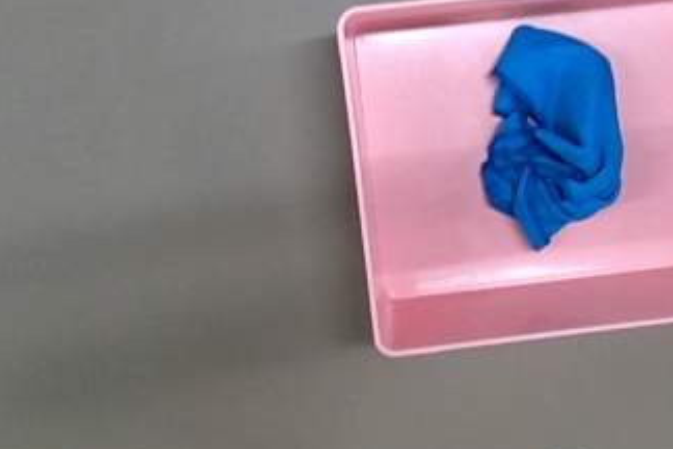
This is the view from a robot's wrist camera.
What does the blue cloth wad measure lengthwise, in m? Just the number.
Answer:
0.163
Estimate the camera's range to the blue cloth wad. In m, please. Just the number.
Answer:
0.598
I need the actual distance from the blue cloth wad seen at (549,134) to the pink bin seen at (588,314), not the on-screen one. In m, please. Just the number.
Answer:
0.137
